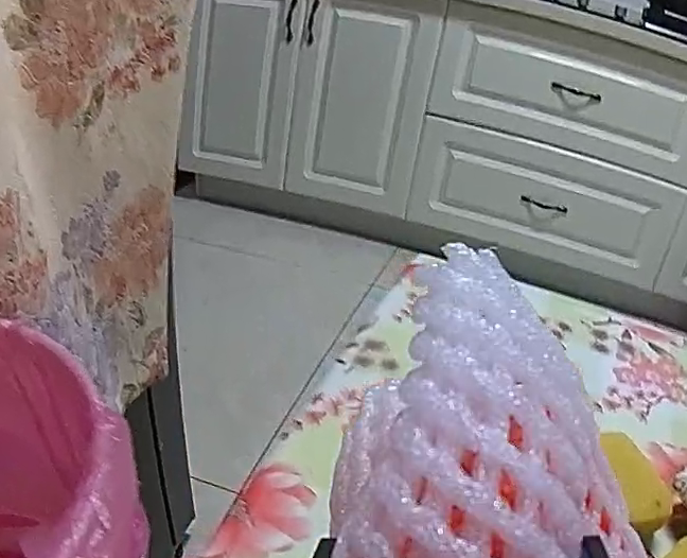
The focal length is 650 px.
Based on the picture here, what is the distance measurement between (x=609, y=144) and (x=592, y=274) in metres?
0.380

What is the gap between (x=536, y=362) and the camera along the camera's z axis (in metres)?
0.114

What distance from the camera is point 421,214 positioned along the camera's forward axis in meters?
1.841

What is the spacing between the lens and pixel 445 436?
10.3 centimetres

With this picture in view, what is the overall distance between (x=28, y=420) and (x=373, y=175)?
5.111 feet

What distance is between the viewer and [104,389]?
58.5cm

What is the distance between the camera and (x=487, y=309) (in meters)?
0.122

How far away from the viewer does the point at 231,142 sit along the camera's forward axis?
1.949m

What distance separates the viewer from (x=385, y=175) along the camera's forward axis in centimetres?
182.8

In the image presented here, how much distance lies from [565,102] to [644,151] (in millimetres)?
238

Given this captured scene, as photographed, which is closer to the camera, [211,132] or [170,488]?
[170,488]

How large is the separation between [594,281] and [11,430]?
167.5cm

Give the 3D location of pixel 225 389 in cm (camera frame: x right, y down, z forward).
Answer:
(-24.8, 22.2, 133.2)

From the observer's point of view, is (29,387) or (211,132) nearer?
(29,387)

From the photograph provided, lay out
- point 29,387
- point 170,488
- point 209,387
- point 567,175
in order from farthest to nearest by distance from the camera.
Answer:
point 567,175 > point 209,387 > point 170,488 > point 29,387

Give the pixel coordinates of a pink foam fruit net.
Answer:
[481, 548]

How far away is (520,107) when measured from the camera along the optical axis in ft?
5.303

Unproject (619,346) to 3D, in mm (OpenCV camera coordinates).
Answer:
(226, 51, 502)
